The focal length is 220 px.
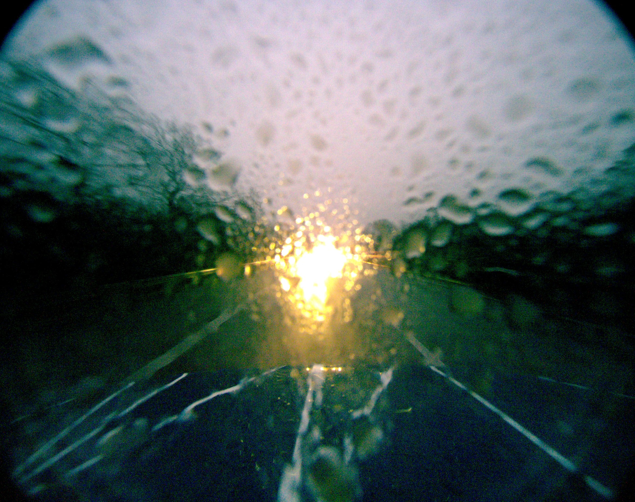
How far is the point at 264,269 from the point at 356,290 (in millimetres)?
15943

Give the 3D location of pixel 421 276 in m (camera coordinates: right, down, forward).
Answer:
(5.96, 1.34, 12.90)

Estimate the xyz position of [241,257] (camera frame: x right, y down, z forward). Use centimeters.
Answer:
(-998, 47, 2873)

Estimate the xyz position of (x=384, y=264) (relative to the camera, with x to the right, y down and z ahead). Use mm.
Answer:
(6460, 1111, 21917)

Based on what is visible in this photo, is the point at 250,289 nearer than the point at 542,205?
Yes

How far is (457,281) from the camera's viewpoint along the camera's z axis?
985cm

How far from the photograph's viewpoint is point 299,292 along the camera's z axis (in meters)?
9.28

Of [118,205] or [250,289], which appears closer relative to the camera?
[250,289]

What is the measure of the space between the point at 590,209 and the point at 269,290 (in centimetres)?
5182

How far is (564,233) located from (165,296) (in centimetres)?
5188

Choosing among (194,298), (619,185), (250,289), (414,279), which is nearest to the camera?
(194,298)

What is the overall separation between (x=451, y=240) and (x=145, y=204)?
226 feet

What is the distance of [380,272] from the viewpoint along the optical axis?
53.6 feet

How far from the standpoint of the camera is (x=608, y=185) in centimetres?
3532

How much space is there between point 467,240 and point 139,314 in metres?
67.0

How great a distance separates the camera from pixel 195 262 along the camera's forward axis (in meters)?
18.9

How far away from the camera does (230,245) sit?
25948mm

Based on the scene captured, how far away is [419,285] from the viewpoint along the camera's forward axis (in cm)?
996

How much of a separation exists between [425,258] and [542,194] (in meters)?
66.5

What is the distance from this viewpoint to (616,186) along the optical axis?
35.0 m

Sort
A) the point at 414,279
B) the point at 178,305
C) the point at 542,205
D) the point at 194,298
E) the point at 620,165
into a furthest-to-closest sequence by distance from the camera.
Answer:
the point at 542,205 → the point at 620,165 → the point at 414,279 → the point at 194,298 → the point at 178,305

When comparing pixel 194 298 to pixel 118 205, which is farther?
pixel 118 205

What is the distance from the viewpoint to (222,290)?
10.3 m
